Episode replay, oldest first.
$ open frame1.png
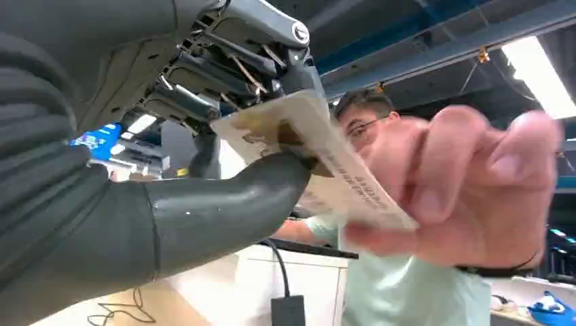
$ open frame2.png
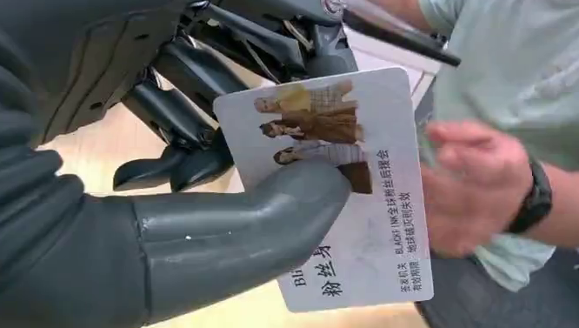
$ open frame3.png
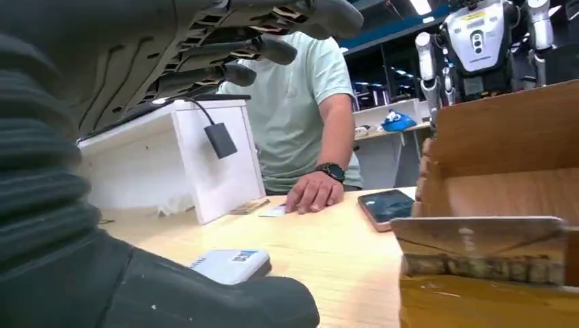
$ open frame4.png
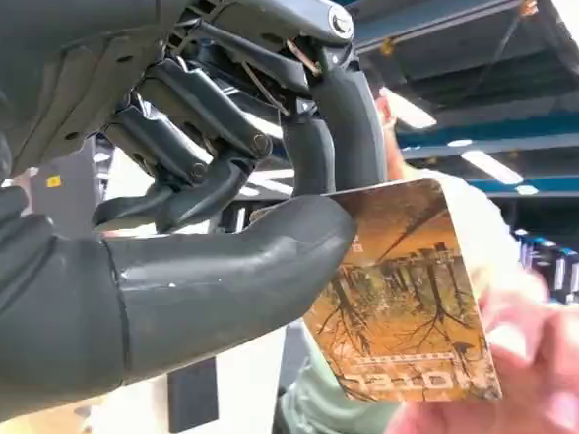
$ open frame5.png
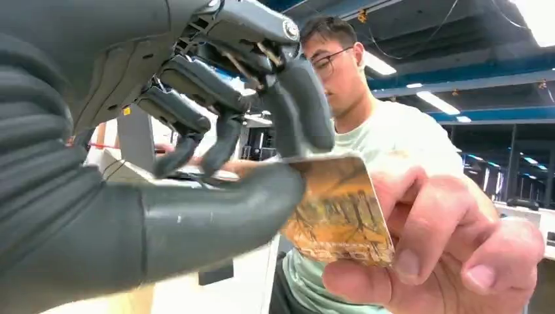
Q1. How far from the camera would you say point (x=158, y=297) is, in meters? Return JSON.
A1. {"answer_m": 0.40}

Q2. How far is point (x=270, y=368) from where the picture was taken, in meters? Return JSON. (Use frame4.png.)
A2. {"answer_m": 0.53}

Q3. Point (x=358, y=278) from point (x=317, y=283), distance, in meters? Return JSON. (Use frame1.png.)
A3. {"answer_m": 0.31}

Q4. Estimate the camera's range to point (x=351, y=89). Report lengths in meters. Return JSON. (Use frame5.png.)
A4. {"answer_m": 0.63}

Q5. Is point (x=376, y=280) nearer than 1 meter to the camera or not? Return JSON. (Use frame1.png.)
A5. {"answer": true}

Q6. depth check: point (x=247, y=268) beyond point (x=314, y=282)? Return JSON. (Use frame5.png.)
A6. {"answer": false}

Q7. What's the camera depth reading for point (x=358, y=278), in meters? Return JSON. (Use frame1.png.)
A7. {"answer_m": 0.73}

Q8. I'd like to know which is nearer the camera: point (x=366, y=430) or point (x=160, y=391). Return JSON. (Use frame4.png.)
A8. {"answer": "point (x=160, y=391)"}

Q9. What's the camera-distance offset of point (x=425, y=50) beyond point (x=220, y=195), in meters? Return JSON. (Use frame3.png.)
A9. {"answer_m": 1.30}

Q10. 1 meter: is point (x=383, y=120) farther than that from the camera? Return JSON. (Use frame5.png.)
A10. {"answer": false}

